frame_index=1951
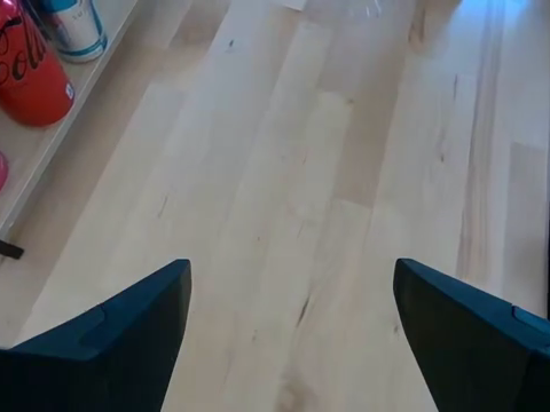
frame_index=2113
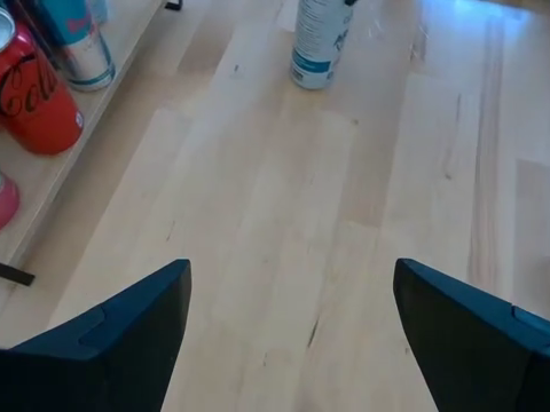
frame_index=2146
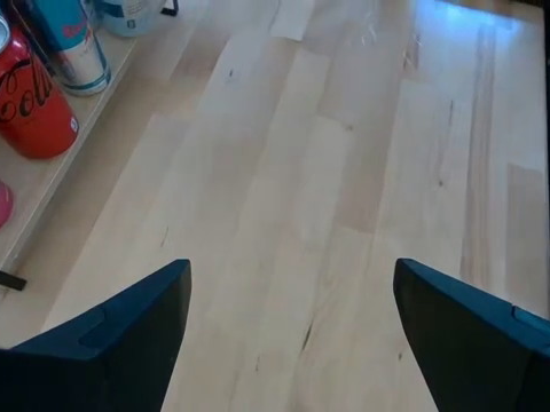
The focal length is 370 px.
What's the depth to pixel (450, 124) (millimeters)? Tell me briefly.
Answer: 469 millimetres, roughly.
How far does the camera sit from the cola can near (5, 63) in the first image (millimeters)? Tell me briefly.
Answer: Somewhere near 262 millimetres.
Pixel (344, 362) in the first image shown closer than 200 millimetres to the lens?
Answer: nope
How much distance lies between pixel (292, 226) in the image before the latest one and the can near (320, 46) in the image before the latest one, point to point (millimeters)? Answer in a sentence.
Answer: The distance is about 196 millimetres.
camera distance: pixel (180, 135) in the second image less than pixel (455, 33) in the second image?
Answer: yep
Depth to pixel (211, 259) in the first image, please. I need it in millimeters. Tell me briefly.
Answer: About 359 millimetres from the camera.
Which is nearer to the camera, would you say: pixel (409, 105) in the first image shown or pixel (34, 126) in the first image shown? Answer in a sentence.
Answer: Pixel (34, 126) in the first image shown is in front.
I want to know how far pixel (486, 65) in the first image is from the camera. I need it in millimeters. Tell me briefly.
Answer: Maybe 485 millimetres.
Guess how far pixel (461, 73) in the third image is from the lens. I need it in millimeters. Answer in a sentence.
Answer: Its depth is about 506 millimetres.
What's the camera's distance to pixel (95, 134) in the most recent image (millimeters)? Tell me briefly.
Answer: 416 millimetres, roughly.
